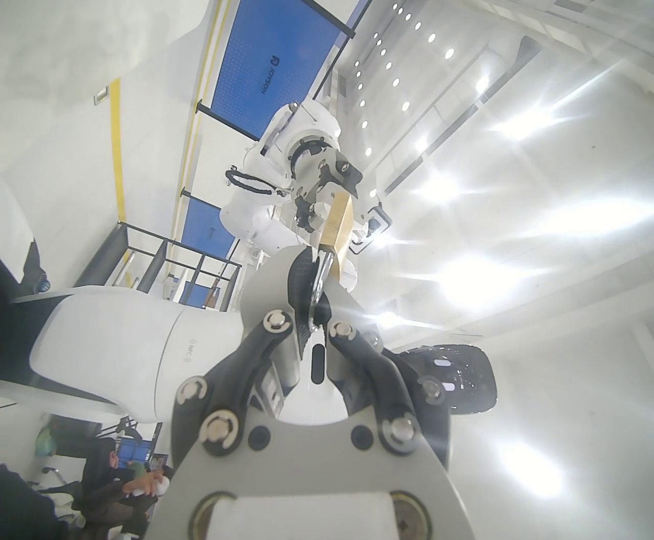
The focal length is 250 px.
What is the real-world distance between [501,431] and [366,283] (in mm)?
4050

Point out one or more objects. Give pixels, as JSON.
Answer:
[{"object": "lock", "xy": [339, 225]}]

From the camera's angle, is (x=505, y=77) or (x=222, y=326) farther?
(x=505, y=77)

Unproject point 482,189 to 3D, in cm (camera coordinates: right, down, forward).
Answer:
(316.7, -154.5, 456.5)

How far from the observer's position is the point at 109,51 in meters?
0.229

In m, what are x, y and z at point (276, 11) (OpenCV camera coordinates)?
(-0.370, -2.345, 2.060)

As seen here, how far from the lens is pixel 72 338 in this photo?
37.3 centimetres

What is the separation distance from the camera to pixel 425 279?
5.136 m

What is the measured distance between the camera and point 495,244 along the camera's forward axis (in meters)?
4.149

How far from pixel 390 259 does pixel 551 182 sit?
325.5 centimetres

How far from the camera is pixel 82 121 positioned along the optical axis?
1.109 meters

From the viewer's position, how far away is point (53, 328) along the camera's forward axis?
369mm

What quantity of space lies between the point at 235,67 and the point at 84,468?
4.464 meters

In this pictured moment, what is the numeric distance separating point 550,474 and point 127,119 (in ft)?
15.917

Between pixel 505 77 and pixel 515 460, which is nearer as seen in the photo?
pixel 515 460

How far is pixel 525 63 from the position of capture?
436.1 centimetres

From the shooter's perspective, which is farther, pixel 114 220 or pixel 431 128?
pixel 431 128

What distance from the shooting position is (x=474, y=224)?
455.8 centimetres
